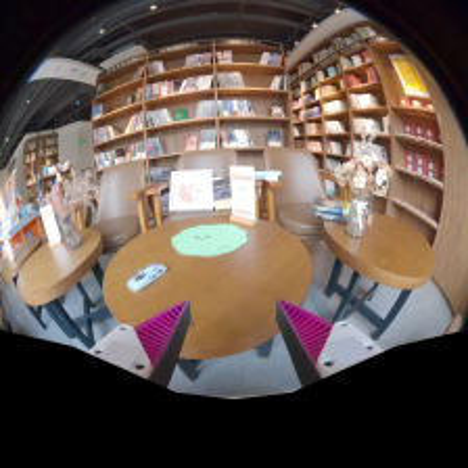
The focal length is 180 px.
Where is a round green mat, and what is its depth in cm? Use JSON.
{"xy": [209, 241], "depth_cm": 58.2}
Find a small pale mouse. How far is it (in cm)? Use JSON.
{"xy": [147, 274], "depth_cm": 40.4}
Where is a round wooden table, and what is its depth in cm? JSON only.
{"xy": [230, 289], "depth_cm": 38.5}
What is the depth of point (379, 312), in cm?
75.3
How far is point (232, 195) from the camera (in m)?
0.706
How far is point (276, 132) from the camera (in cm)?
200.6
